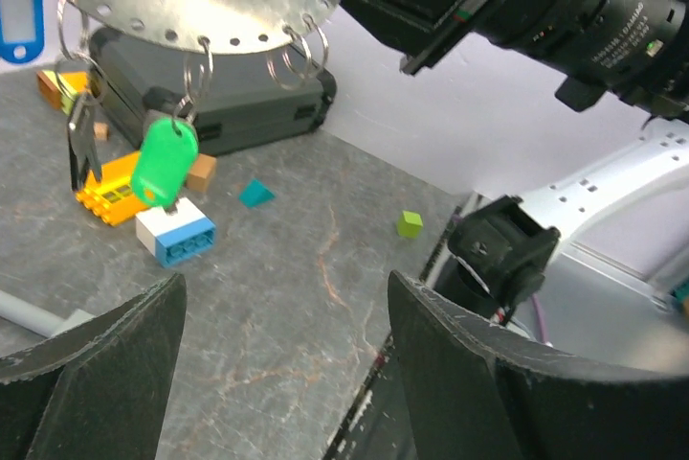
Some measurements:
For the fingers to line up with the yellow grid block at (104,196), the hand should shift 217 mm to the left.
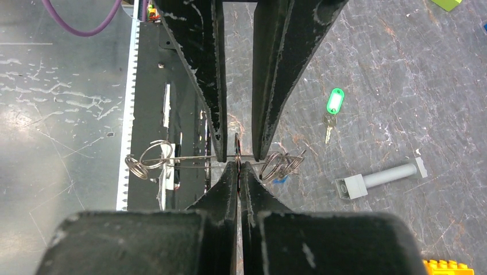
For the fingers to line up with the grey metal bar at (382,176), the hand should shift 216 mm to the right.
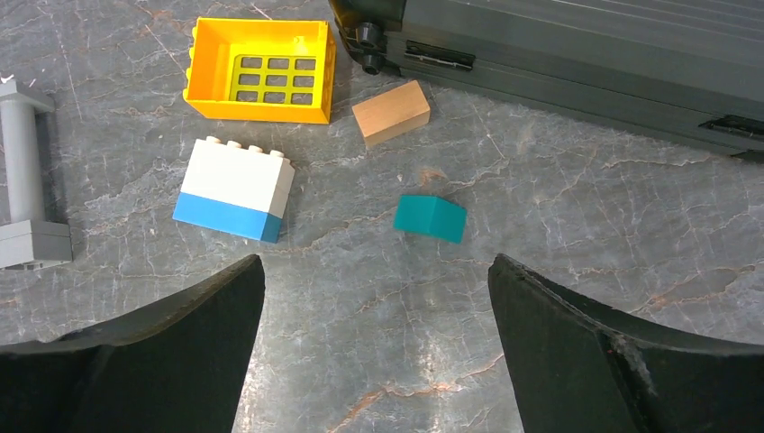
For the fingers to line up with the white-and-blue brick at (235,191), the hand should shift 95 mm to the left.
